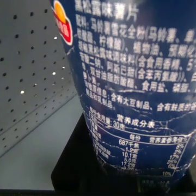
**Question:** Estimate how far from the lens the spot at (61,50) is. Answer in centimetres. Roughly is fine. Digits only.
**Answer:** 32

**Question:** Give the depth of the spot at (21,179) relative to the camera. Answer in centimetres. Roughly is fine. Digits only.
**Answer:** 31

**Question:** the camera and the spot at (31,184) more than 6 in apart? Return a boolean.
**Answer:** true

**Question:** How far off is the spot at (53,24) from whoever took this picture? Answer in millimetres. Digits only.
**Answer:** 269

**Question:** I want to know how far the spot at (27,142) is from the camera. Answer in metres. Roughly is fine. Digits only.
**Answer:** 0.36

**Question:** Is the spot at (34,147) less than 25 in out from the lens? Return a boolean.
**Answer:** true

